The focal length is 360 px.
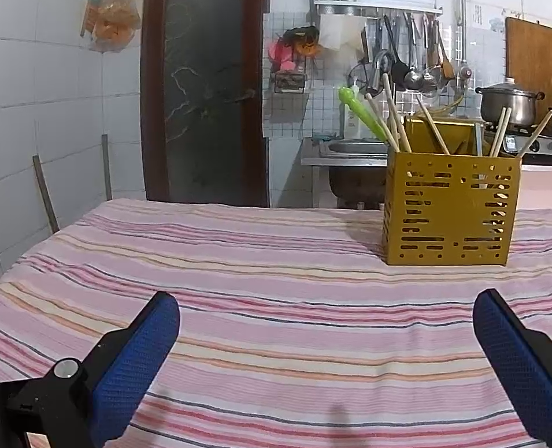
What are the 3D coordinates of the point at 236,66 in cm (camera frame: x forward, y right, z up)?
(156.3, -20.1, 73.6)

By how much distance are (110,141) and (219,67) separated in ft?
2.331

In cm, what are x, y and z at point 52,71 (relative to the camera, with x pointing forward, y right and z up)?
(121.5, -99.1, 61.7)

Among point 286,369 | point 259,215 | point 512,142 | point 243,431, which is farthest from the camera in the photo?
point 512,142

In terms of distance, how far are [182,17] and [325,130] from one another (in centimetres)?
91.4

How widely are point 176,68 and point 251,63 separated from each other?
1.253 ft

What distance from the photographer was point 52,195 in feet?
4.349

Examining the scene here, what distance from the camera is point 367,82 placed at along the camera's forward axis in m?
1.440

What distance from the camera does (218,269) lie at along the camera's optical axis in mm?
380

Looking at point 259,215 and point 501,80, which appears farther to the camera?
point 501,80

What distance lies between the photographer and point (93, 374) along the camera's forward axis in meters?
0.071

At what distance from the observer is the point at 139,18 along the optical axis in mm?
1490

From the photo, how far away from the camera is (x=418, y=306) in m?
0.302

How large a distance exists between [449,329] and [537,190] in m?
1.202

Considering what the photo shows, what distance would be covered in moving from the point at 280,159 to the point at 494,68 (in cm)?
117.3

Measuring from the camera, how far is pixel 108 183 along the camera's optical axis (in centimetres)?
178.2

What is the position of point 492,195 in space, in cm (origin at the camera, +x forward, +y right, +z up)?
(34.2, 23.8, 2.8)

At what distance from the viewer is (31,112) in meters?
1.128

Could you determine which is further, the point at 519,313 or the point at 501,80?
the point at 501,80

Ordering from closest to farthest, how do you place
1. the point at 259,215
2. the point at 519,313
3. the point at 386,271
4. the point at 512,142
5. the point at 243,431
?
the point at 243,431 < the point at 519,313 < the point at 386,271 < the point at 259,215 < the point at 512,142

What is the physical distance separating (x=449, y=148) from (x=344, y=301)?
0.243 metres

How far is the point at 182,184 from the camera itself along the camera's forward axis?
1.793 meters

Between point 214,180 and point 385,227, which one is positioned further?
point 214,180
